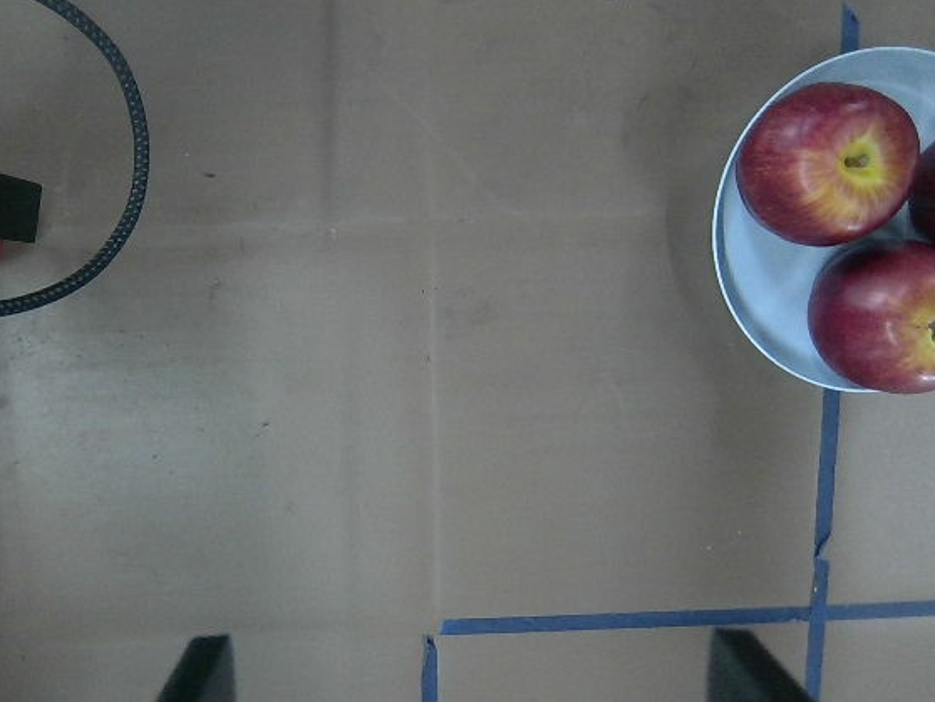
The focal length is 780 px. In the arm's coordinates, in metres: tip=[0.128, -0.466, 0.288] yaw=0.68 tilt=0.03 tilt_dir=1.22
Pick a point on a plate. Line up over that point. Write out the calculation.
Plate: at (758, 304)
Going straight down, the gripper lands at: (421, 426)
Error right in the image ≈ 0.193 m
Error up in the image ≈ 0.067 m
Image right, in the arm's axes = (cos(yaw), sin(yaw)) = (cos(0.68), sin(0.68)) = (0.778, 0.629)
Image up, in the arm's axes = (-sin(yaw), cos(yaw)) = (-0.629, 0.778)
Move = error right · image right + error up · image up = 0.193 · (0.778, 0.629) + 0.067 · (-0.629, 0.778) = (0.108, 0.174) m
Goal = tip + move = (0.128, -0.466) + (0.108, 0.174) = (0.236, -0.292) m
Distance to move = √(0.108² + 0.174²) = 0.205 m
Lined up already (within 0.02 m)? 0.205 ≥ 0.02, so no
